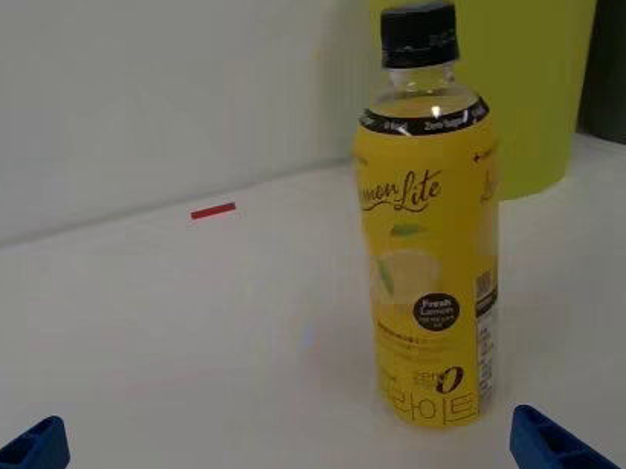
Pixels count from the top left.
How wide does the bottle measure? Measure in meters. Return JSON. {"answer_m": 0.059}
how far away is the black cap seen at (425, 32) from the bottle seen at (426, 161)
Measure in meters. Return JSON. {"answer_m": 0.049}
For a two-finger grasp, how wide is the black cap? Measure in meters. Return JSON. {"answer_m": 0.029}
